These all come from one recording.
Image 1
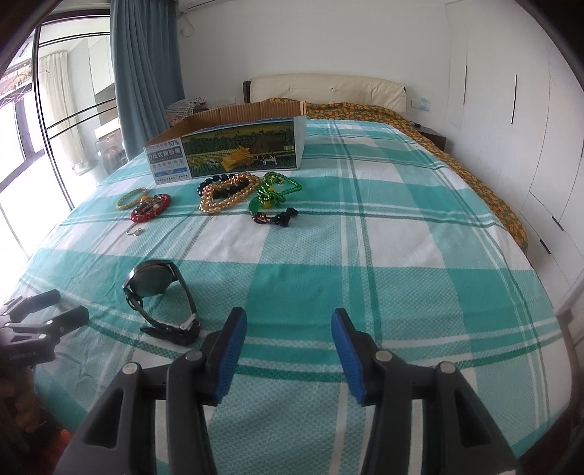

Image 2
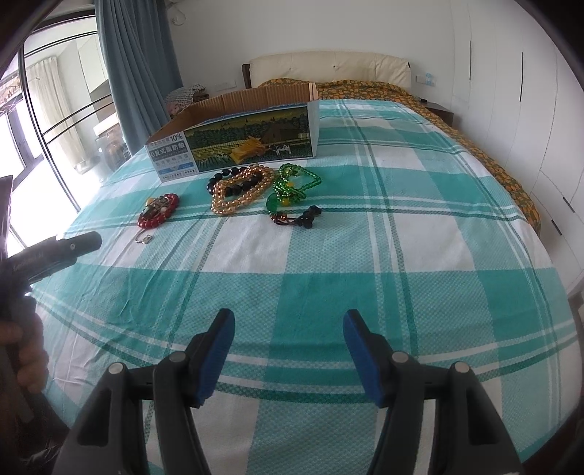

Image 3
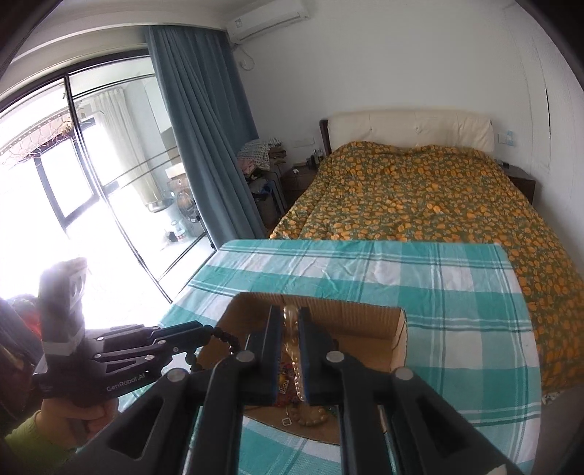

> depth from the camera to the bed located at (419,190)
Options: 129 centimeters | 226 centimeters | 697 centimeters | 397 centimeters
129 centimeters
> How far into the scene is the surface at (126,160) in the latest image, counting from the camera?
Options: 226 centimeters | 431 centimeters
226 centimeters
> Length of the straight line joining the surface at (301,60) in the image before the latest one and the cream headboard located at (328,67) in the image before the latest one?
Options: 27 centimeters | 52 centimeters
27 centimeters
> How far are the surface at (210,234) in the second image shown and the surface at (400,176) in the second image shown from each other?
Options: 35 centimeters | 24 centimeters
24 centimeters
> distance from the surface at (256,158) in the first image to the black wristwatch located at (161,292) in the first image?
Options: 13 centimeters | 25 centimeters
25 centimeters
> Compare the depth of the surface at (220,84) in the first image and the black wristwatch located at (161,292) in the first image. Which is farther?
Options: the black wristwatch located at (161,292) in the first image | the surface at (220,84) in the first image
the surface at (220,84) in the first image
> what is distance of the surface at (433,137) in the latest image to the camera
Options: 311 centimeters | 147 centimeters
147 centimeters
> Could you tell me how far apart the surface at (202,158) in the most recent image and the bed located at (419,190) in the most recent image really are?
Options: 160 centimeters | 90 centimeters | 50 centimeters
160 centimeters
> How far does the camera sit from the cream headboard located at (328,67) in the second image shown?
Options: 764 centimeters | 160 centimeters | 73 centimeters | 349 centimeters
160 centimeters
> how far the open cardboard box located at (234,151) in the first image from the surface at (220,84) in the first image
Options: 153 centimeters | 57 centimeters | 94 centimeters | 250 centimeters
250 centimeters
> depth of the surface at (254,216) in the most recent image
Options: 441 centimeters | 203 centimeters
203 centimeters
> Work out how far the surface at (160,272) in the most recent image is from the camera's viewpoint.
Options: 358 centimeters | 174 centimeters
174 centimeters
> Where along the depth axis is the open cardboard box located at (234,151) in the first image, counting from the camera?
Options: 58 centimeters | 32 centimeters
32 centimeters
